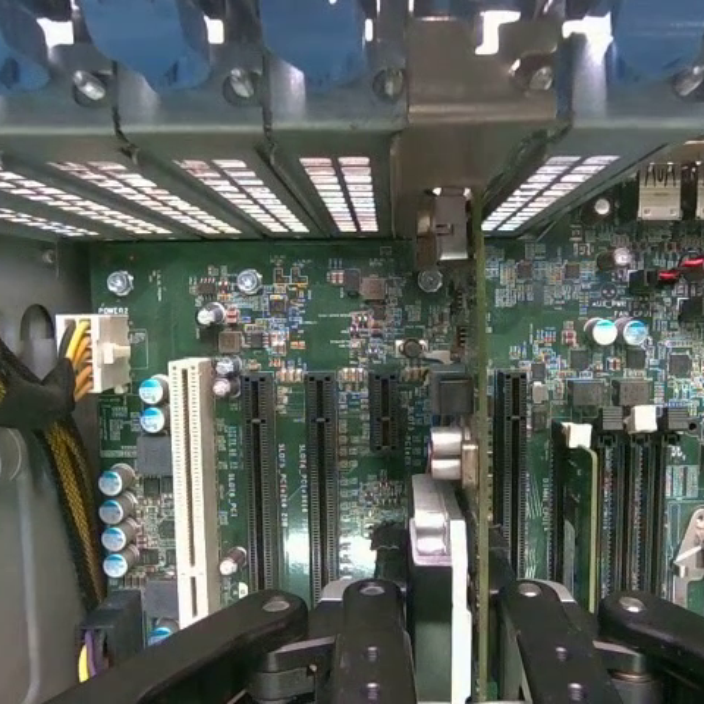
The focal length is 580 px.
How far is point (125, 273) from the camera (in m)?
0.187
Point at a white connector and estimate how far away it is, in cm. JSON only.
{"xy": [107, 348], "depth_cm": 17.0}
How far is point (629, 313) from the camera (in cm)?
19.1
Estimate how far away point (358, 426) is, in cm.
19.2
